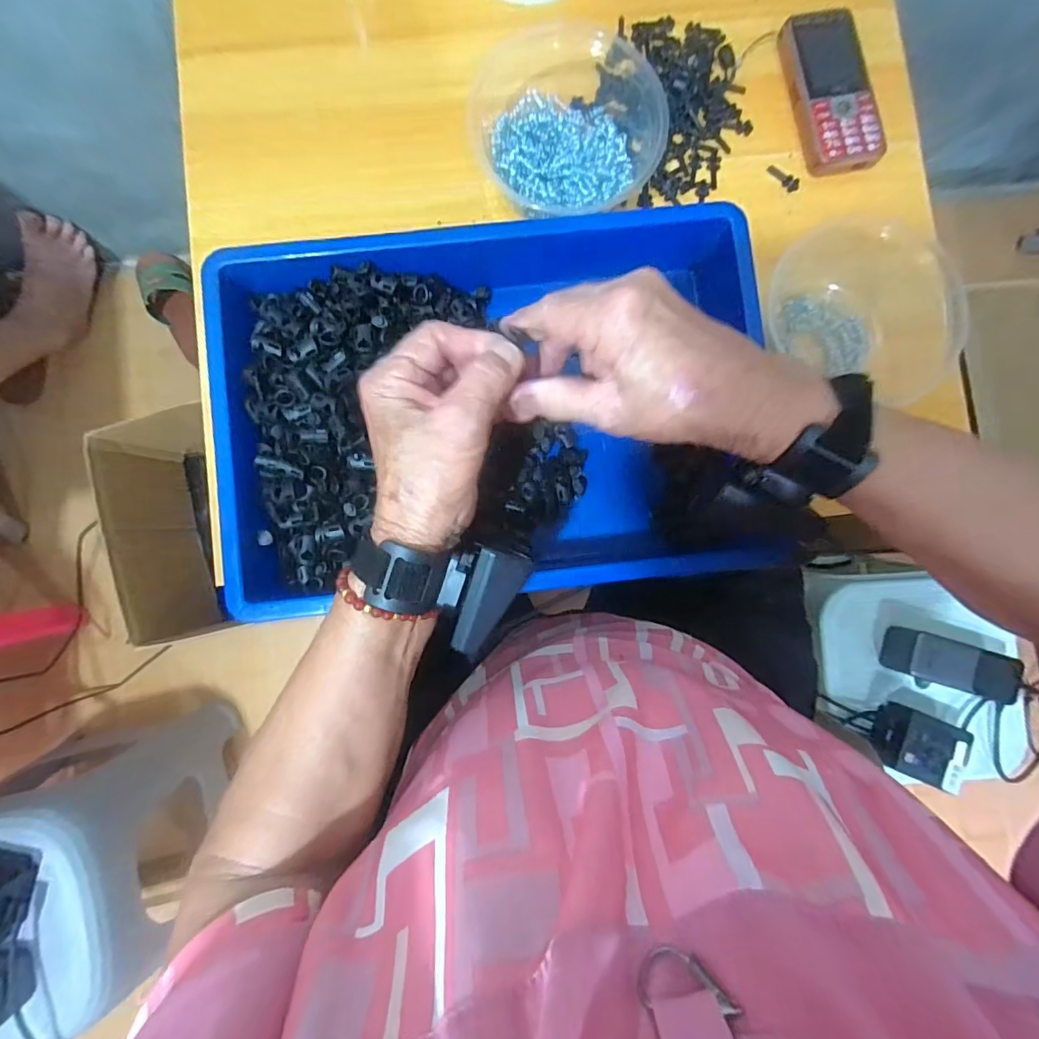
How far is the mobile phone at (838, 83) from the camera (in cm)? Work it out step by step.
Edges: (811, 12), (851, 171)
True span across the view ≈ 13.2 cm
Span in the image = √((851 − 811)² + (171 − 12)²) = 164 px
Focal length ≈ 490 px
Depth = focal length × true span / span in the image = 490 × 13.2 / 164 = 39.4 cm
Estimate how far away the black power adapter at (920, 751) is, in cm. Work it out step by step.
Edges: (874, 714), (968, 754)
True span across the view ≈ 11.9 cm
Span in the image = √((968 − 874)² + (754 − 714)²) = 102 px
Depth = focal length × true span / span in the image = 490 × 11.9 / 102 = 57.2 cm
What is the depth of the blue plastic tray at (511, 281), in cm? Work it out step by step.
Edges: (206, 401), (762, 339)
True span across the view ≈ 40.1 cm
Span in the image = √((762 − 206)² + (401 − 339)²) = 559 px
Depth = focal length × true span / span in the image = 490 × 40.1 / 559 = 35.2 cm
